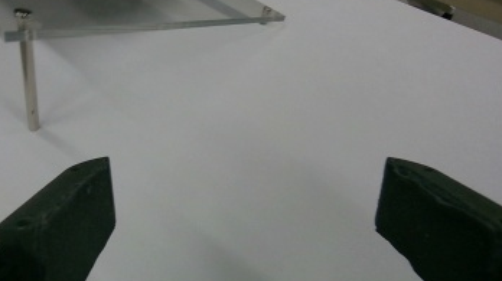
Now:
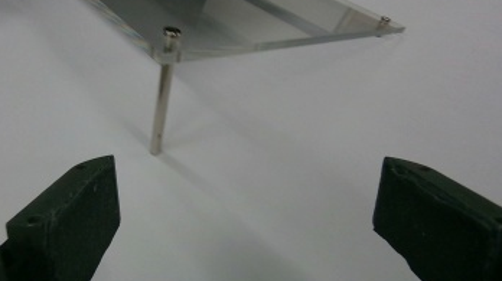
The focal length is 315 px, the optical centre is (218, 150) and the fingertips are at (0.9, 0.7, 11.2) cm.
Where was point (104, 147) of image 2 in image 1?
out of view
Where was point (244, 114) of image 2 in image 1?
[124, 91]
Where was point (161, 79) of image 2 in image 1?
[22, 56]
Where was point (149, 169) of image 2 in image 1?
[28, 145]
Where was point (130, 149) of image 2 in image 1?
[7, 125]
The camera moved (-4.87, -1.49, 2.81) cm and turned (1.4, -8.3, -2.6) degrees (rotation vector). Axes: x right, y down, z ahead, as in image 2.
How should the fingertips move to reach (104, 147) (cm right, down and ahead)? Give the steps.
Match in image 1: out of view, so can't triangulate
Estimated depth ≈ 17.8 cm
Right of the camera = (x - centre x) * depth / focal length = (104 - 218) * 17.8 / 315 = -6.4 cm
Down from the camera = (y - centre y) * depth / focal length = (147 - 150) * 17.8 / 315 = -0.2 cm
Offset = (right, down, depth) - fingertips = (-6.4, -0.2, 17.8) - (0.9, 0.7, 11.2) = (-7.3, -0.9, 6.6) cm
Would closing now pinch that exact spot? no
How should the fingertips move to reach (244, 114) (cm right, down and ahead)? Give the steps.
Match in image 1: (124, 91)
Lens distortion: small
Corrected for the turn = (124, 91) rotated by (-1.4, 8.3, 2.6) degrees = (175, 98)
Parallax in x = 175 - 244 = -69 px
Pixels from centre = 175 - 218 = -43 px
Depth = (focal length * move right - pixels from centre * move ahead) / parallax = (315 * (-4.87) - (-43) * 2.81) / (-69) = (-1534.05 - (-120.83)) / (-69) = -1413.22 / (-69) = 20.5 cm
Right of the camera = (x - centre x) * depth / focal length = (244 - 218) * 20.5 / 315 = 1.7 cm
Down from the camera = (y - centre y) * depth / focal length = (114 - 150) * 20.5 / 315 = -2.3 cm
Offset = (right, down, depth) - fingertips = (1.7, -2.3, 20.5) - (0.9, 0.7, 11.2) = (0.8, -3.0, 9.3) cm
Would closing now pinch that exact spot? no
